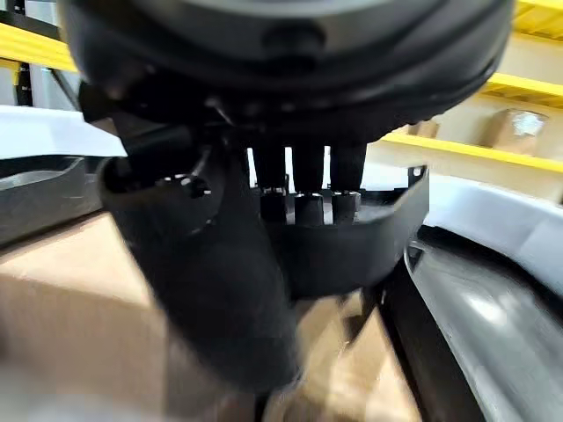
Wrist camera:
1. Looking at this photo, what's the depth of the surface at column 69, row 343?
153 mm
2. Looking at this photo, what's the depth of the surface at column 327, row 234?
104 mm
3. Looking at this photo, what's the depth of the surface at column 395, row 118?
74 mm
